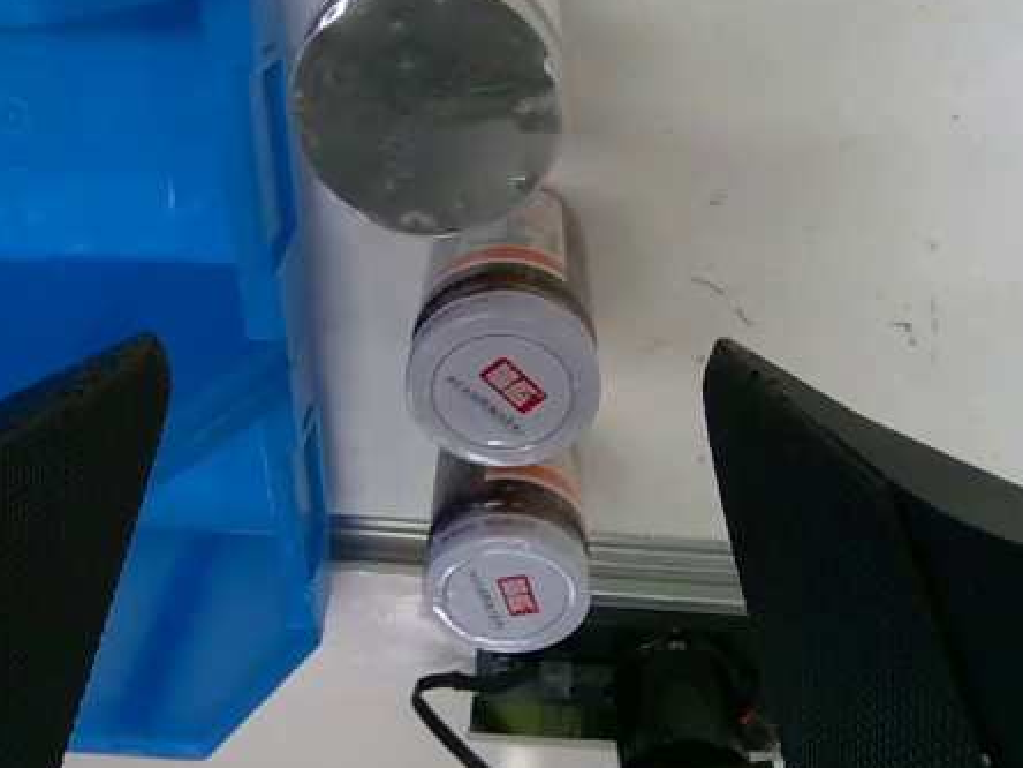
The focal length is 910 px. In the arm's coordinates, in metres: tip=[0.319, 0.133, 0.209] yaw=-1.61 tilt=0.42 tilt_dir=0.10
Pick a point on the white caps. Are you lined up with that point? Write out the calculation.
White caps: at (503, 377)
Where the gripper would land: (456, 228)
Error right in the picture ≈ 0.010 m
Error up in the picture ≈ -0.078 m
Picture right, in the arm's axes = (cos(yaw), sin(yaw)) = (cos(-1.61), sin(-1.61)) = (-0.039, -0.999)
Picture up, in the arm's axes = (-sin(yaw), cos(yaw)) = (0.999, -0.039)
Move = error right × picture right + error up × picture up = 0.010 × (-0.039, -0.999) + (-0.078) × (0.999, -0.039) = (-0.078, -0.007) m
Goal = tip + move = (0.319, 0.133) + (-0.078, -0.007) = (0.241, 0.126) m
Distance to move = √((-0.078)² + (-0.007)²) = 0.078 m
Lined up (within 0.02 m)? 0.078 ≥ 0.02, so no
